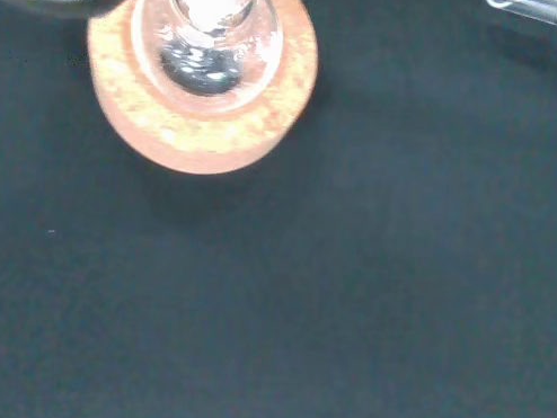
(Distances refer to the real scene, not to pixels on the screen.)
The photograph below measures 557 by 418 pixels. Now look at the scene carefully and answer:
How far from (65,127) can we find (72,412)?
102mm

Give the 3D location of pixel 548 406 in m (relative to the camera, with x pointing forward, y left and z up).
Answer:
(0.274, -0.108, -0.079)

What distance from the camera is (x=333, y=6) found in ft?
0.950

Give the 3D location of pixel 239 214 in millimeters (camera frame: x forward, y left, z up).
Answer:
(263, 15, -2)

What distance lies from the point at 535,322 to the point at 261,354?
114mm

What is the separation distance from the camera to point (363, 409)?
25.8 centimetres

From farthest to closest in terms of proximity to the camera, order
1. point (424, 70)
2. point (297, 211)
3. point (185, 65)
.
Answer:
1. point (424, 70)
2. point (297, 211)
3. point (185, 65)

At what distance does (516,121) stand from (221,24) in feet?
0.470

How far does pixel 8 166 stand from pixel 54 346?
6.6cm

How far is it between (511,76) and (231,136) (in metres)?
0.134

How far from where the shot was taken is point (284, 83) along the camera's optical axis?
249mm

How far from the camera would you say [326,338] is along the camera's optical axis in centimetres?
26.0

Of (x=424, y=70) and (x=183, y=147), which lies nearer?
(x=183, y=147)

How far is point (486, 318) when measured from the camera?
27.6cm

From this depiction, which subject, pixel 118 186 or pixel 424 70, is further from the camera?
pixel 424 70

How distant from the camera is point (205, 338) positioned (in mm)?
251

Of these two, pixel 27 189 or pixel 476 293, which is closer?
pixel 27 189

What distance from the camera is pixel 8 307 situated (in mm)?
239

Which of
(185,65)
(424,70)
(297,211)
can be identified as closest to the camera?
(185,65)

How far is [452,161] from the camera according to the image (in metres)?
0.287

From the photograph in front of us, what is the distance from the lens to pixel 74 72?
26.1 cm

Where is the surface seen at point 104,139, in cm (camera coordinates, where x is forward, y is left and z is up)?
(25.8, 6.5, 2.6)

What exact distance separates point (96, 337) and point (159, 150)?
7.0cm
